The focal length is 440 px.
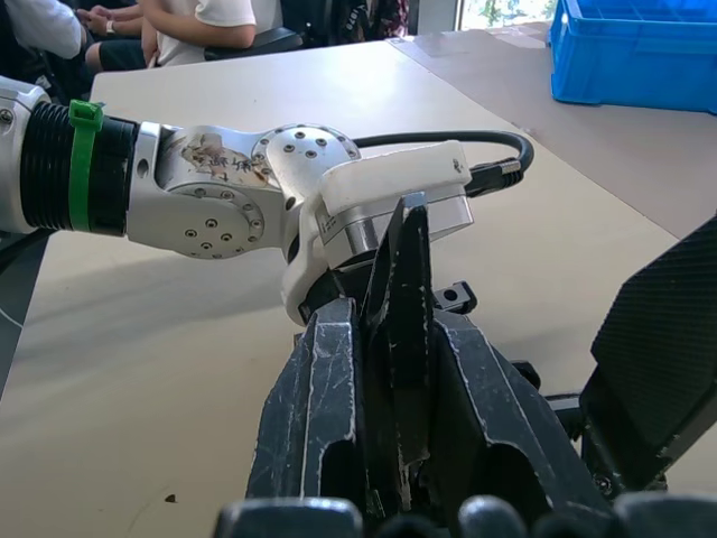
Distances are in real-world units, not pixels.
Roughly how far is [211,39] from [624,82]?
91.3cm

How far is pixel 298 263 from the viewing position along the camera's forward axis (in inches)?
6.86

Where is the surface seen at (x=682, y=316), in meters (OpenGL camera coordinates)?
(0.061, -0.009, -0.082)

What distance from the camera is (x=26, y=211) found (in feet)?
0.599

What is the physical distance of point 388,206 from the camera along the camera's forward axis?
13.3cm

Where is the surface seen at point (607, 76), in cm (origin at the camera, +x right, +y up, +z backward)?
(23.8, 18.3, -41.9)

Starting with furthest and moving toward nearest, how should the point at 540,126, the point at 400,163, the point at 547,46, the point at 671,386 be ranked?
the point at 547,46 > the point at 540,126 > the point at 400,163 > the point at 671,386

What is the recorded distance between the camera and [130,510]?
0.548 ft

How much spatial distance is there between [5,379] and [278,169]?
0.686 feet

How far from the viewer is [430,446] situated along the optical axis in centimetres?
7.9

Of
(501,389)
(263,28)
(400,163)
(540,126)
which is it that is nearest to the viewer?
(501,389)

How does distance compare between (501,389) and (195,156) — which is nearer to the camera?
(501,389)

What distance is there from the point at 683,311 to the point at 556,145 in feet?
1.125

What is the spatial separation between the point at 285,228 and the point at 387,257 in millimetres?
127

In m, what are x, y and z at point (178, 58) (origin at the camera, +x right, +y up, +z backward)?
(-0.455, 0.520, -1.088)

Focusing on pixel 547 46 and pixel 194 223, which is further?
pixel 547 46

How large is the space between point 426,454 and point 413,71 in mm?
532

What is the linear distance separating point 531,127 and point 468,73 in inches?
5.98

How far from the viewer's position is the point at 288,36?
110.6cm

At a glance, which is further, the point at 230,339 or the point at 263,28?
the point at 263,28

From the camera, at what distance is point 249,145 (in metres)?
0.209

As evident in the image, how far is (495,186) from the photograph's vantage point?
0.530ft

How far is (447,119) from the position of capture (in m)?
0.429
